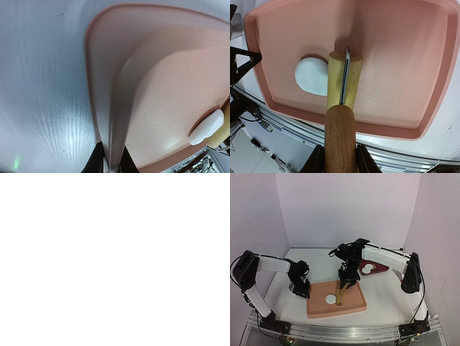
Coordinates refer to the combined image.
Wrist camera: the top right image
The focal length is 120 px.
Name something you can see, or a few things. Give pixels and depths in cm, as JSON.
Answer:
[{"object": "pink tray", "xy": [402, 47], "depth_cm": 13.6}, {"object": "wooden rolling pin", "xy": [353, 77], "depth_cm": 14.5}]

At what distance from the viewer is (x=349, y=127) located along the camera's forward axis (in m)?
0.095

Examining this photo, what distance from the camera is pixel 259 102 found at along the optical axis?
13.18 inches

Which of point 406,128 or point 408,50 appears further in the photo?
point 406,128

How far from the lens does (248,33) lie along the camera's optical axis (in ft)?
0.595

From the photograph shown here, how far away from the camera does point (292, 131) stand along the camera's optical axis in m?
0.344

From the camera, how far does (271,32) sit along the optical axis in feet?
0.592

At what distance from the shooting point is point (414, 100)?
0.546 ft

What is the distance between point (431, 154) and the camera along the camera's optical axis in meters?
0.245

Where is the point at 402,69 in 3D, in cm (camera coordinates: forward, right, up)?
(15.1, 8.0, 2.2)

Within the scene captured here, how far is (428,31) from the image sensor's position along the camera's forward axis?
11.3 centimetres

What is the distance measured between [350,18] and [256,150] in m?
1.755

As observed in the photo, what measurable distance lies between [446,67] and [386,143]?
216 mm

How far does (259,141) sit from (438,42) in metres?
0.878

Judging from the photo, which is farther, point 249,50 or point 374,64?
point 249,50

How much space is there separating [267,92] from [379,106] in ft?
0.819

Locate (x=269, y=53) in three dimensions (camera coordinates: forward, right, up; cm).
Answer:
(20.5, -14.0, 6.5)

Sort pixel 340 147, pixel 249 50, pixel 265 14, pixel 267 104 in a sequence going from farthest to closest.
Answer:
pixel 267 104 > pixel 249 50 > pixel 265 14 > pixel 340 147
